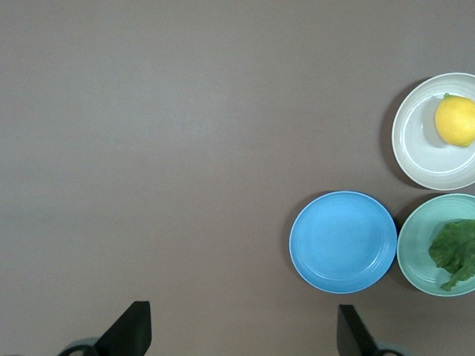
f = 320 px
Prompt: Looking from the bottom of the picture upward, is the lemon seen later than the lettuce? Return JSON.
Response: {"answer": "yes"}

Prompt: Pushing a blind up over this picture from the bottom, which disappears first: the lemon or the lettuce? Return JSON.
Response: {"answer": "the lettuce"}

